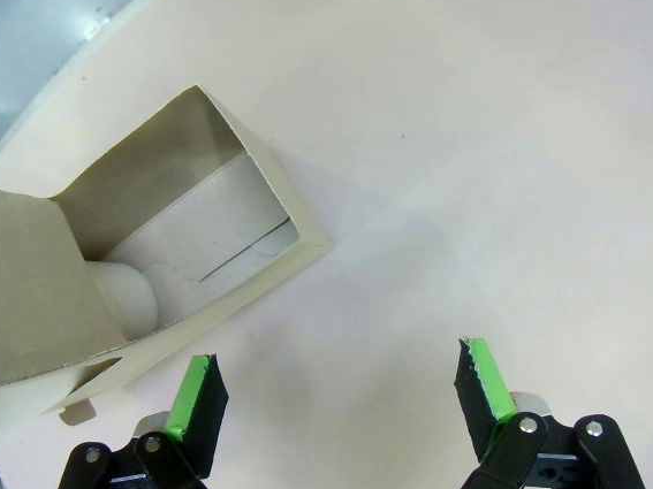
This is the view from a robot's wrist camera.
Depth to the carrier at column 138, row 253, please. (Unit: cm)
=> 27 centimetres
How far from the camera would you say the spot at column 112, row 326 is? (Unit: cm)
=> 17 centimetres
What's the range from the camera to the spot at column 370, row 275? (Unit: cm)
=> 24 centimetres
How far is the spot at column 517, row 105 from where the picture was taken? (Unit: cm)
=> 24 centimetres
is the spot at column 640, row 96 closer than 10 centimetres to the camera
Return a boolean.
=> false
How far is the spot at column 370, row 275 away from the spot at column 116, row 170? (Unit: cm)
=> 15 centimetres
